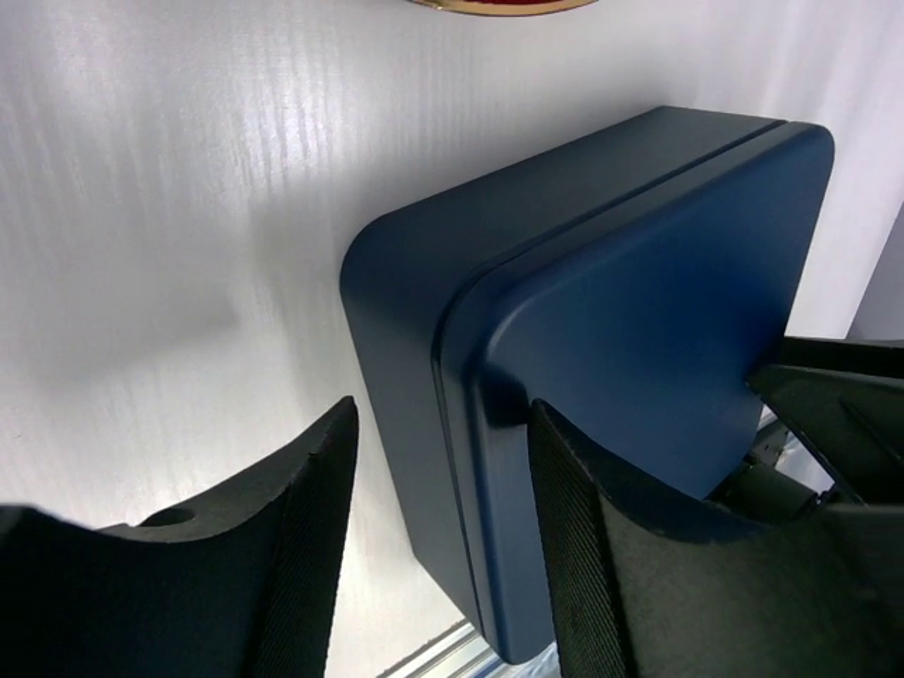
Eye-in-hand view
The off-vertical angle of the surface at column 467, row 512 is 1°.
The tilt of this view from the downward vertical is 46°.
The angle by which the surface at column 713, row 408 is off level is 1°.
